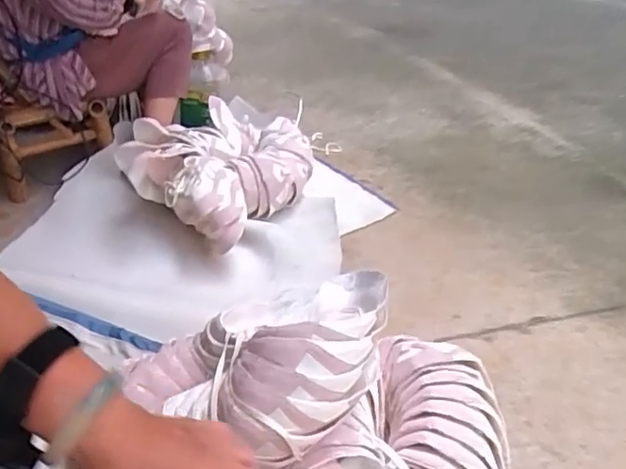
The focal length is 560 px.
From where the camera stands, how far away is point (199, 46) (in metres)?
1.563

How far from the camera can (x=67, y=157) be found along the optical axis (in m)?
1.454

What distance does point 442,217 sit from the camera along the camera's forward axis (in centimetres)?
152.2

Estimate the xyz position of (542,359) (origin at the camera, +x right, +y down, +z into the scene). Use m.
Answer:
(0.425, 0.232, 1.075)

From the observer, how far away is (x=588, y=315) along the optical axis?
46.91 inches

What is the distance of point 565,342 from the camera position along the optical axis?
3.694 feet

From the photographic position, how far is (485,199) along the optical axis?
5.329 ft

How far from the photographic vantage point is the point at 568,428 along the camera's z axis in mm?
944

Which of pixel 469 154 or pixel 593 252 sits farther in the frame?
pixel 469 154

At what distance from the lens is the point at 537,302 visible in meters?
1.227

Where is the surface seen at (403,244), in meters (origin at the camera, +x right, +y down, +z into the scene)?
(0.223, 0.024, 1.409)

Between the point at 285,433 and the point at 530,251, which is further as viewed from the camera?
the point at 530,251

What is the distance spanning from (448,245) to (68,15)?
1035 millimetres

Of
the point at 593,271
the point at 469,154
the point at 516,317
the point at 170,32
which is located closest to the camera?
the point at 516,317

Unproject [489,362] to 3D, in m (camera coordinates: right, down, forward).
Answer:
(0.325, 0.236, 1.064)

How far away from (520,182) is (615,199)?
0.258 metres

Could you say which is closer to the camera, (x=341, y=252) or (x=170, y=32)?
(x=341, y=252)

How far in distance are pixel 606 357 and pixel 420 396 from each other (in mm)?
485

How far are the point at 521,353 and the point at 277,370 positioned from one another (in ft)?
2.036

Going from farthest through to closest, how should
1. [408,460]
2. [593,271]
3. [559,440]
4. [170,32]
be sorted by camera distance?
1. [170,32]
2. [593,271]
3. [559,440]
4. [408,460]

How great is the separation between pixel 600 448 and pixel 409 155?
105.9cm

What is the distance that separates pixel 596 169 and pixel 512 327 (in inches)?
34.30

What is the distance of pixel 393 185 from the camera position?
1666 mm
